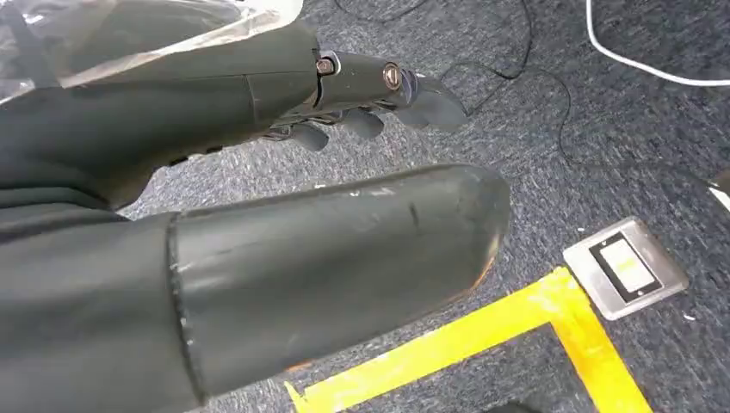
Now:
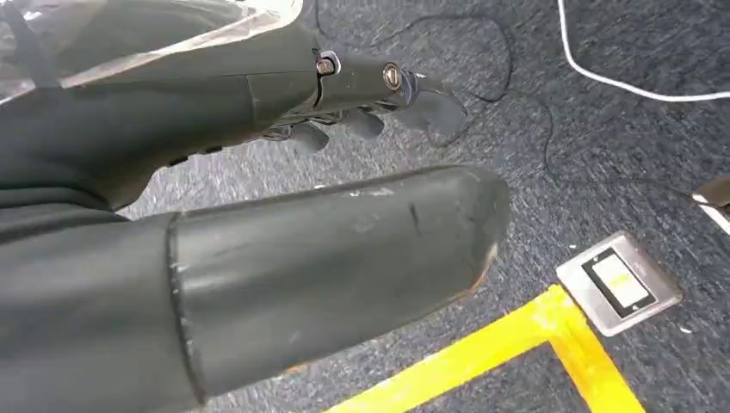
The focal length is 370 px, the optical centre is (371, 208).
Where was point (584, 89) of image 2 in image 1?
[604, 69]
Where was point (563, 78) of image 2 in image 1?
[584, 58]
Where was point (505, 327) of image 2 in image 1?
[507, 307]
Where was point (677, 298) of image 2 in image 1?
[683, 286]
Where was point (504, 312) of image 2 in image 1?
[507, 292]
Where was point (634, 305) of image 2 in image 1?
[640, 291]
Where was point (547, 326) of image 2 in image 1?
[550, 308]
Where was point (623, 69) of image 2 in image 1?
[647, 50]
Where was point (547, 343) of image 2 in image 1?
[549, 324]
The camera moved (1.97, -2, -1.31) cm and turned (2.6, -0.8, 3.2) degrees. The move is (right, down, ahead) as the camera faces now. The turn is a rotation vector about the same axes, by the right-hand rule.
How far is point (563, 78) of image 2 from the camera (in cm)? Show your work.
In image 1: (584, 58)
Lens distortion: small
Corrected for the turn = (584, 58) rotated by (-2.6, 0.8, -3.2) degrees = (579, 65)
Parallax in x = 579 − 563 = 16 px
Pixels from centre = 579 − 371 = 208 px
Depth = (focal length × move right − pixels from centre × move ahead) ÷ parallax = (370 × 1.97 − 208 × (-1.31)) ÷ 16 = (728.9 − (-272.48)) ÷ 16 = 1001.38 ÷ 16 = 62.6 cm
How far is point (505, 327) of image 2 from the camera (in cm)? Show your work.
In image 1: (507, 307)
Lens distortion: small
Corrected for the turn = (507, 307) rotated by (-2.6, 0.8, -3.2) degrees = (521, 318)
Parallax in x = 521 − 505 = 16 px
Pixels from centre = 521 − 371 = 150 px
Depth = (focal length × move right − pixels from centre × move ahead) ÷ parallax = (370 × 1.97 − 150 × (-1.31)) ÷ 16 = (728.9 − (-196.5)) ÷ 16 = 925.4 ÷ 16 = 57.8 cm
